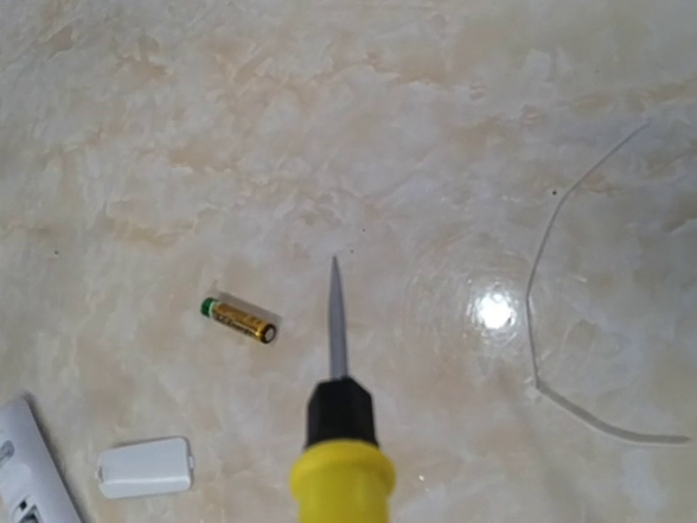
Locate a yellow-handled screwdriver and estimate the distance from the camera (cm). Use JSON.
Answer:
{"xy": [339, 442], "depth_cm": 10.0}

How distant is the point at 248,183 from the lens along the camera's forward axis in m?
0.324

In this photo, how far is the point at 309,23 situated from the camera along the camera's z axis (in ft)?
1.093

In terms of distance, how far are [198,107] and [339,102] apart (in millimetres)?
97

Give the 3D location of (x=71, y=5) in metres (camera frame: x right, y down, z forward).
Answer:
(-0.229, -0.212, 0.450)

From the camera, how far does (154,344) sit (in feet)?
1.067

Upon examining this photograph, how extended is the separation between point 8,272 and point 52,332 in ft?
0.246

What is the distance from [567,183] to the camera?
251mm

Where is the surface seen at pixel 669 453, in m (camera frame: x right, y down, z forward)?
(0.122, 0.073, 0.210)

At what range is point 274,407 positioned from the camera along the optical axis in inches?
11.22

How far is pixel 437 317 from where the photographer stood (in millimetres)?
262

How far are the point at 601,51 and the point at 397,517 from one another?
0.743ft

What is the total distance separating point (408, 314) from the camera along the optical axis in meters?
0.268

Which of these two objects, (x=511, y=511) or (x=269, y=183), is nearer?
(x=511, y=511)

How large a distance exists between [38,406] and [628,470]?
33.7 centimetres

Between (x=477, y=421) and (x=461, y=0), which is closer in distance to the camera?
(x=477, y=421)

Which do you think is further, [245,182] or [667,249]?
[245,182]

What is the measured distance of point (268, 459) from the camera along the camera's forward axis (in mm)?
280
